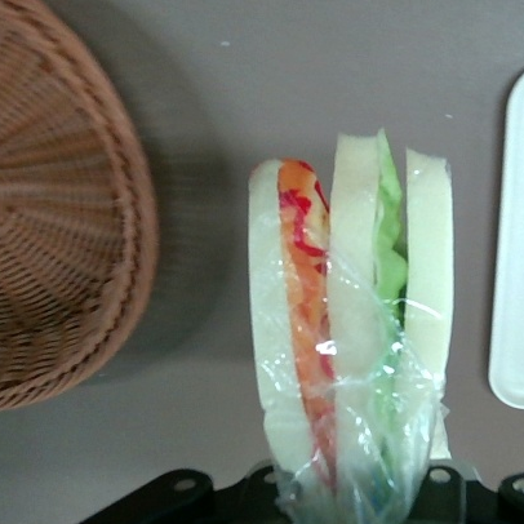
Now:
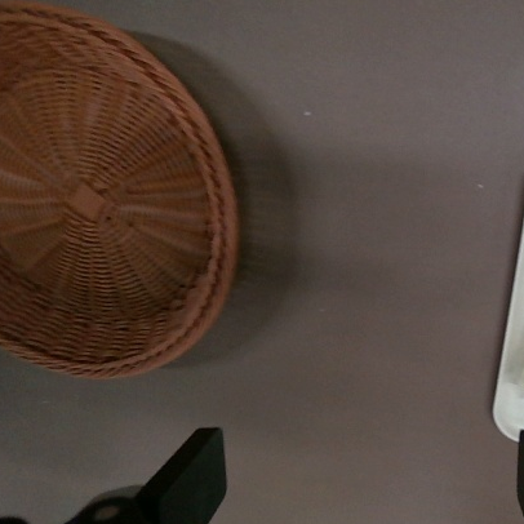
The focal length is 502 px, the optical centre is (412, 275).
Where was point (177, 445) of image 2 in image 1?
[120, 475]
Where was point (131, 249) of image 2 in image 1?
[17, 242]
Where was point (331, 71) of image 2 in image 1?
out of view
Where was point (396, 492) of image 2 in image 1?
hidden
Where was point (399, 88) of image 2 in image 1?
[337, 1]
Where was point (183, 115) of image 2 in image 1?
[53, 47]
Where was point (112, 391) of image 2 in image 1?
[25, 424]
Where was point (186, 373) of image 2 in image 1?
[117, 388]
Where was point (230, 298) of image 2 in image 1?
[159, 289]
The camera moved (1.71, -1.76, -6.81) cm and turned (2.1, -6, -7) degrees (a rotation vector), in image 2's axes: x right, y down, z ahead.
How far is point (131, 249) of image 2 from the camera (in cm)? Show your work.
Same point in image 1: (17, 242)
Lens distortion: small
Corrected for the turn = (17, 242) rotated by (-2.1, 6, 7) degrees = (102, 221)
Parallax in x = 102 - 131 = -29 px
Pixels from centre = 102 - 412 = -310 px
Depth = (focal length · move right - pixels from centre · move ahead) / parallax = (502 · 1.71 - (-310) · (-6.81)) / (-29) = (858.42 - 2111.1) / (-29) = -1252.68 / (-29) = 43.2 cm
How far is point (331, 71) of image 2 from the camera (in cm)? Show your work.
Same point in image 1: out of view, so can't triangulate
Estimated depth ≈ 39.1 cm
